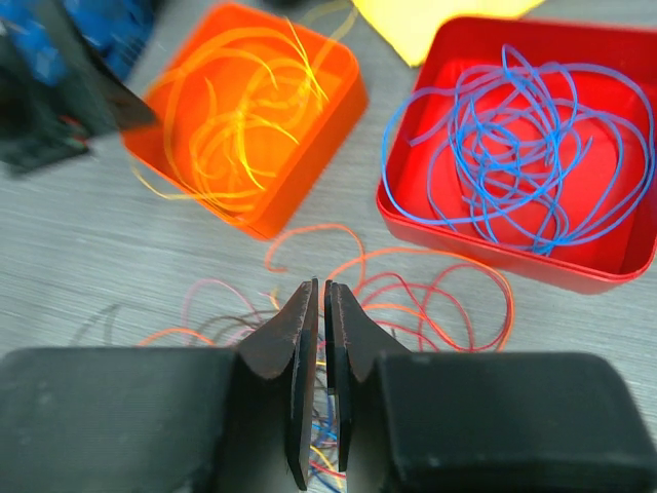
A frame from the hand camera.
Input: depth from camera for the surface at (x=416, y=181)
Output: approximately 358mm
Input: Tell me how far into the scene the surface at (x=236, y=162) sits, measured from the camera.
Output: approximately 413mm
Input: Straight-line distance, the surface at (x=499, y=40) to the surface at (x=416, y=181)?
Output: approximately 134mm
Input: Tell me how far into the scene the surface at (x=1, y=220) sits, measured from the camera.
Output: approximately 496mm
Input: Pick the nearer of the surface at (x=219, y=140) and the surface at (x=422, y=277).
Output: the surface at (x=422, y=277)
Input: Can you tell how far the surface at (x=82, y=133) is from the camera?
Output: approximately 300mm
